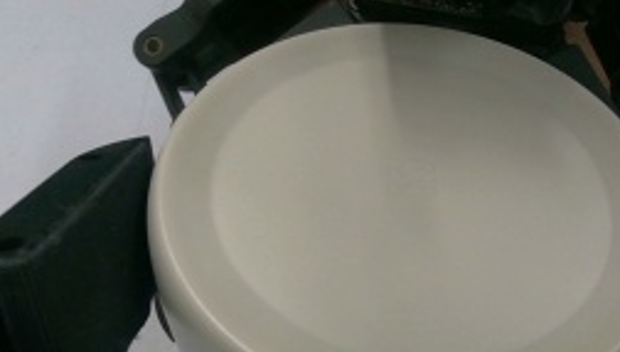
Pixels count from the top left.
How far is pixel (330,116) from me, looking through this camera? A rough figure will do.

About 9cm from the camera.

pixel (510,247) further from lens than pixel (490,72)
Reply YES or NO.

NO

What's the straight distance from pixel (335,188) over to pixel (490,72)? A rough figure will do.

About 4cm.

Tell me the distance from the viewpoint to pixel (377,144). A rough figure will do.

It's roughly 8cm from the lens.

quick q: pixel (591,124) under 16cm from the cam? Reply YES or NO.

YES

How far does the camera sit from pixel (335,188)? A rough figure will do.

Depth: 8cm.

